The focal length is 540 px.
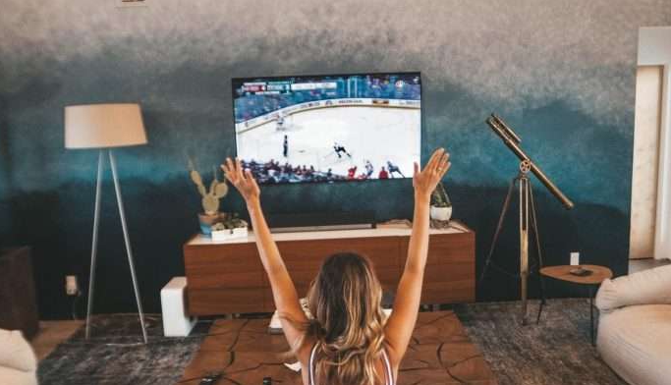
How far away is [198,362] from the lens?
2600mm

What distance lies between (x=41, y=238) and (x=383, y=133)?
2.86m

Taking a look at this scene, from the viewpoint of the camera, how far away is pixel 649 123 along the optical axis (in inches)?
203

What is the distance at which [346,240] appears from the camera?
3.94m

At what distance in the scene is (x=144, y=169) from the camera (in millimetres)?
4283

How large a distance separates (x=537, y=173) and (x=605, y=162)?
853 mm

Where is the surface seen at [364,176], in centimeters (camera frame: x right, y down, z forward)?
(23, -13, 431)

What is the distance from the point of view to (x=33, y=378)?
270 cm

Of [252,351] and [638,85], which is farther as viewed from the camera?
[638,85]

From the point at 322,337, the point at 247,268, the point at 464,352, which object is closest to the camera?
the point at 322,337

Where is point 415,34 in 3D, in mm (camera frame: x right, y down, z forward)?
(612, -1213, 4178)

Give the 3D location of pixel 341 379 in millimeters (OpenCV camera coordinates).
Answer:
(15, 481, 1393)

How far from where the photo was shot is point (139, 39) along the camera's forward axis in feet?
13.5

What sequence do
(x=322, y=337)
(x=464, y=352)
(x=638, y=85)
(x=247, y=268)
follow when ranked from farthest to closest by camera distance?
(x=638, y=85), (x=247, y=268), (x=464, y=352), (x=322, y=337)

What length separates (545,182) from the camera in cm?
395

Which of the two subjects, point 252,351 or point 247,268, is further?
point 247,268

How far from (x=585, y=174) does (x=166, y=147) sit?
3.36 metres

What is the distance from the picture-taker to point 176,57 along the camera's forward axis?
164 inches

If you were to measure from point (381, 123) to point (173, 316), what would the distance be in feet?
6.97

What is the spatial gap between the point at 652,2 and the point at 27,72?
4845 millimetres

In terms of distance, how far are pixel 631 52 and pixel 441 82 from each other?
151 cm

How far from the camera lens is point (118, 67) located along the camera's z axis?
13.6 feet

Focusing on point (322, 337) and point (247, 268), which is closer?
point (322, 337)
